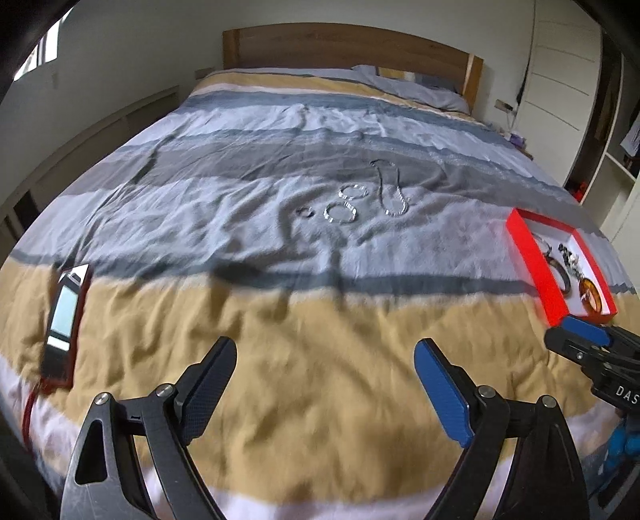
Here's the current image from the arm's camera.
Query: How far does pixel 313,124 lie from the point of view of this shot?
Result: approx. 0.550 metres
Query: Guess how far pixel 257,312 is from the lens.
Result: approx. 0.196 metres
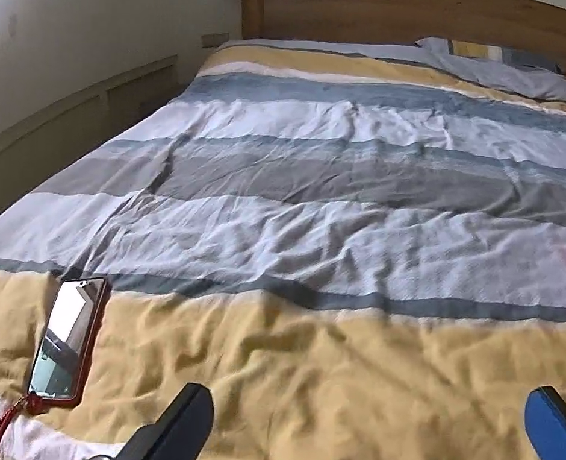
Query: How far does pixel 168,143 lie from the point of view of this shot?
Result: approx. 0.784 metres
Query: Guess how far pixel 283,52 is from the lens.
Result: approx. 1.475 metres
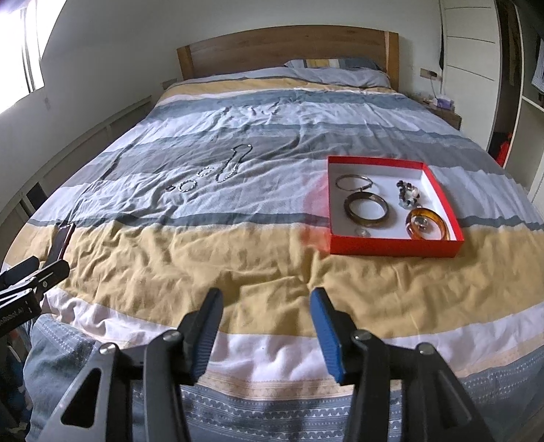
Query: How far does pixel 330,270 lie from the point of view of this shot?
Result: approx. 0.271 metres
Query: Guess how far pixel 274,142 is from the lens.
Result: approx. 0.570 metres
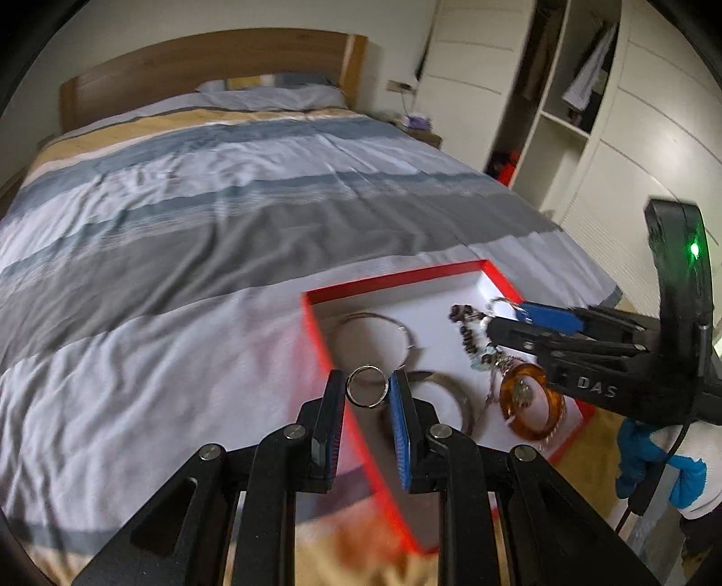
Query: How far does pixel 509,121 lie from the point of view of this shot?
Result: approx. 1.130 metres
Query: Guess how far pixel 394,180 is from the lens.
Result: approx. 0.499 metres
